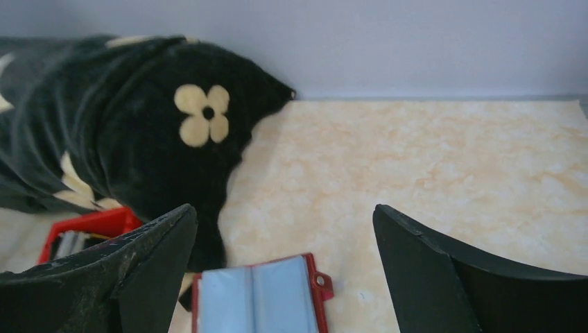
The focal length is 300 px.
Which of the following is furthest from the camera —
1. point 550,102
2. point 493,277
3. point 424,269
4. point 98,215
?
point 550,102

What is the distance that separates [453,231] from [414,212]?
51 mm

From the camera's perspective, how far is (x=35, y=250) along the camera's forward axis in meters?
0.475

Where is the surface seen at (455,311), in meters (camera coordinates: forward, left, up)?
(0.078, -0.042, -0.037)

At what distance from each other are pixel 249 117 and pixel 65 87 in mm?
264

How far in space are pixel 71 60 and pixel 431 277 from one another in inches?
19.40

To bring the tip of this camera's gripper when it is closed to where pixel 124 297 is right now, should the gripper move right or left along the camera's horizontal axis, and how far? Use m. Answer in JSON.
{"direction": "left", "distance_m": 0.044}

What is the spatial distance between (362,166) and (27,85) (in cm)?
47.4

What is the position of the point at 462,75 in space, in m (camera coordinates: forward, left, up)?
(0.508, -0.287, 0.159)

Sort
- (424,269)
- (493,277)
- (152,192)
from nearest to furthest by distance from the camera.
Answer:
(493,277), (424,269), (152,192)

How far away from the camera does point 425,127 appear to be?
1.615 ft

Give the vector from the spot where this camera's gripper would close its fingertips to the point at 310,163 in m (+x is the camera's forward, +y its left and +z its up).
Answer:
(0.338, -0.030, 0.029)

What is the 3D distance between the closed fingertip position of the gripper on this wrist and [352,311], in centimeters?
25.0

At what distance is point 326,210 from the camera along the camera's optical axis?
16.86 inches

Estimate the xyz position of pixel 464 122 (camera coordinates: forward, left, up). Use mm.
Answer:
(485, -277, 75)

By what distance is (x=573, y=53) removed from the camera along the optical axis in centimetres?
44.6

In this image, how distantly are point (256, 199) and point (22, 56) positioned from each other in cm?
39.8

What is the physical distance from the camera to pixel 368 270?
14.45 inches

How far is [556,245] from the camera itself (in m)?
0.346

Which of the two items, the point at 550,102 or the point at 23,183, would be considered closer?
the point at 23,183

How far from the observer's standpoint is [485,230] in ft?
1.216

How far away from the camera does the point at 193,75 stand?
0.430 metres

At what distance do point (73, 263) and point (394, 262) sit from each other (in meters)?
0.108

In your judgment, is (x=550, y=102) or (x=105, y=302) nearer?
(x=105, y=302)

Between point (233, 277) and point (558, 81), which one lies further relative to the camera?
point (558, 81)

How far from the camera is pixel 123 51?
0.418 m

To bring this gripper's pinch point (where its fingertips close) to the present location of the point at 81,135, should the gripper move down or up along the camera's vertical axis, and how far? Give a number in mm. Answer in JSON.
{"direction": "up", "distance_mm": 59}
